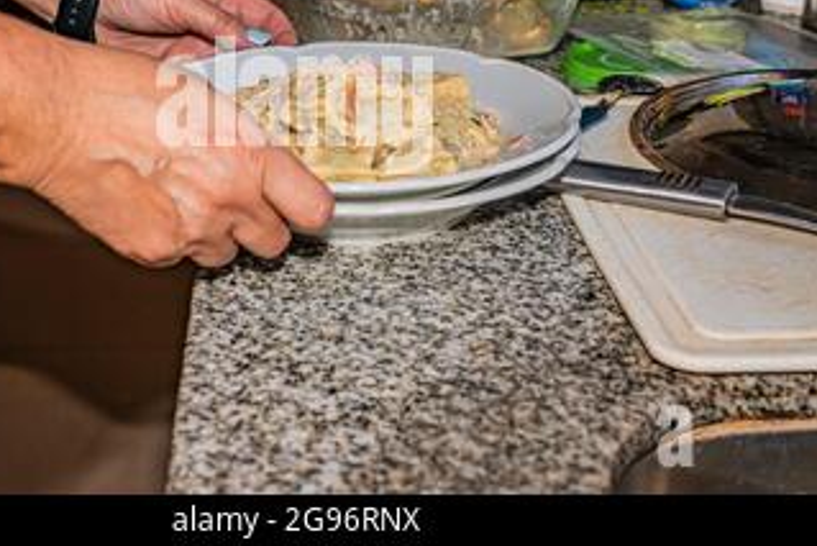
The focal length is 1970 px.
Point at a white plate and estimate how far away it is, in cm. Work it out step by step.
Location: (490, 88)
Edge pixels: (188, 67), (577, 129)
Size in the image = sqrt((577 - 188)^2 + (129 - 67)^2) = 394 px
Real size ≈ 24.6 cm
Distance from the camera = focal length * real size / size in the image = 1970 * 24.6 / 394 = 123.0 cm
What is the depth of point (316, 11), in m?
1.449
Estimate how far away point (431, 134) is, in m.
1.147
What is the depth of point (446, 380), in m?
1.028
